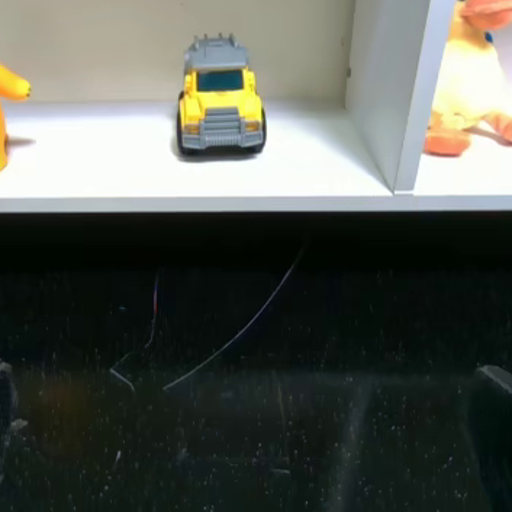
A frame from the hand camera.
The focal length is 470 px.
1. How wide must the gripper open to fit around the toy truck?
0.053 metres.
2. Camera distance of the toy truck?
0.316 metres.
